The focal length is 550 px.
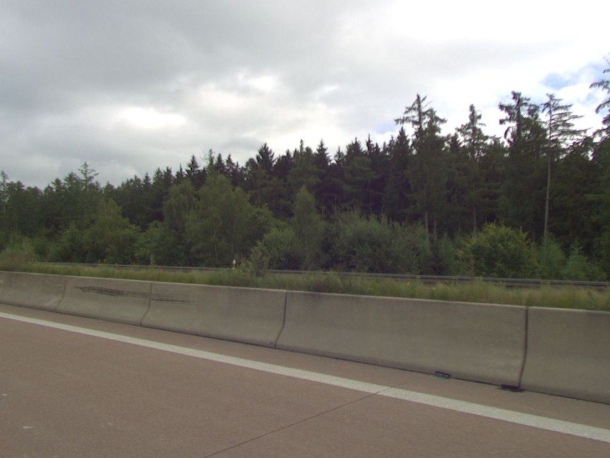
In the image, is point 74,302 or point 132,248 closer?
point 74,302

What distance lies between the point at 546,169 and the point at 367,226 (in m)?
37.6

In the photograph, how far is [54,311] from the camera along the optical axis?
12.4 m

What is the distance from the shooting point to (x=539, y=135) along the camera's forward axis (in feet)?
251

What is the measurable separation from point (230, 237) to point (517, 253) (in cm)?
3733

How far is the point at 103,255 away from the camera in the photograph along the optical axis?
78594mm

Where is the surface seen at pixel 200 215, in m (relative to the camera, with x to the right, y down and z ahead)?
(-11.73, -1.43, 61.81)

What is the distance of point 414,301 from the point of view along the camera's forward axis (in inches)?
262

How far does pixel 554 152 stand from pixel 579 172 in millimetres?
4134

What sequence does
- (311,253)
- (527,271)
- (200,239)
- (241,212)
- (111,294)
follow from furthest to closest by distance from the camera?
(241,212)
(200,239)
(311,253)
(527,271)
(111,294)

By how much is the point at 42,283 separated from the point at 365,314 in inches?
373

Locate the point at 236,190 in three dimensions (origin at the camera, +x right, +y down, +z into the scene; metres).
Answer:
(-7.91, -4.29, 64.11)

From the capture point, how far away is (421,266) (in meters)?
57.0

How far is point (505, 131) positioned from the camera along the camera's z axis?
7983 cm

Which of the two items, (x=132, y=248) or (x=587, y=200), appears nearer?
(x=587, y=200)

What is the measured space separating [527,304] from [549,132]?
74251 millimetres

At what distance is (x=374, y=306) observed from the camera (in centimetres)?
695

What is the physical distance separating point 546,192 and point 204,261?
1784 inches

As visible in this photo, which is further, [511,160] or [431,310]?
[511,160]

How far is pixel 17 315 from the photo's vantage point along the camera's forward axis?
1206cm

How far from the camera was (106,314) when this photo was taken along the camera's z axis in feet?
36.3

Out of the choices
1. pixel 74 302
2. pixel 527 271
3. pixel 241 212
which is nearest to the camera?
pixel 74 302

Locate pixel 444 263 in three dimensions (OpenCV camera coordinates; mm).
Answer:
(13460, 3214, 53356)
